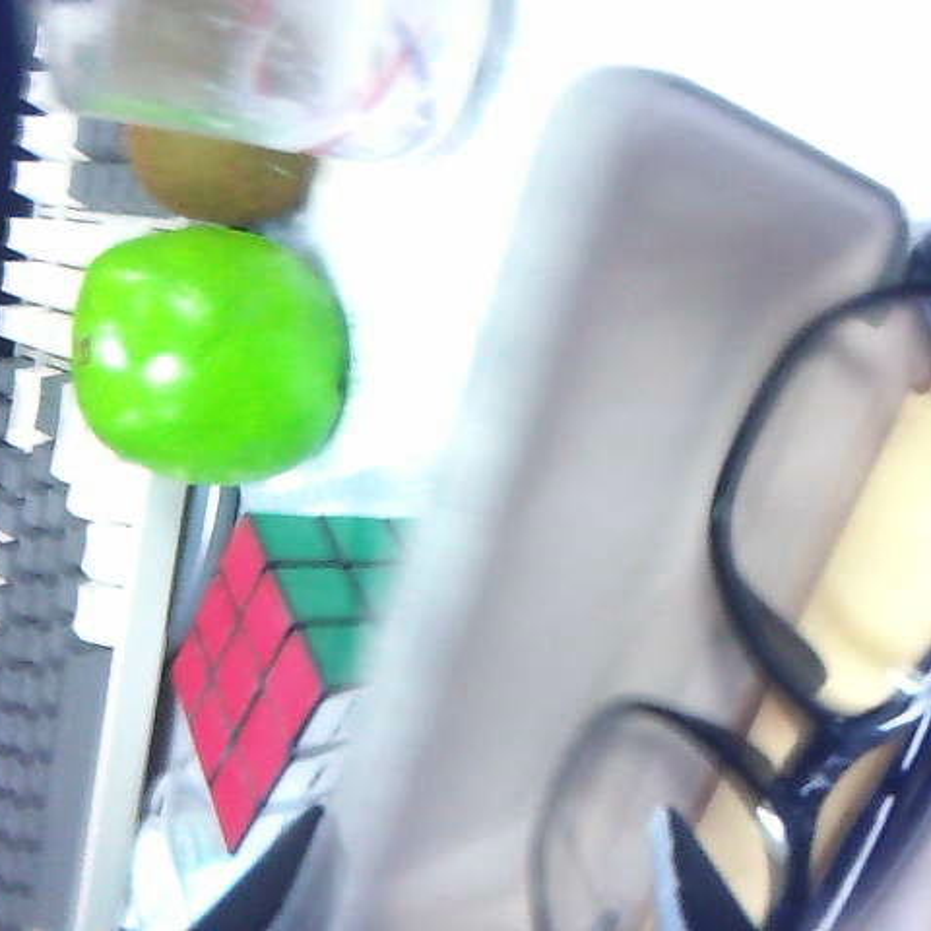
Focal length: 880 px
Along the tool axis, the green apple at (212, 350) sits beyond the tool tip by 6.4 inches.
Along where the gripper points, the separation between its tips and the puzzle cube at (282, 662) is 3.2 inches.
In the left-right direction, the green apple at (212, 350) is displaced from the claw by 3.6 inches to the left.
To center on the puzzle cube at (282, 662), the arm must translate left.
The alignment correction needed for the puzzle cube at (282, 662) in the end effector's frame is 2.2 inches to the left and 1.9 inches down.
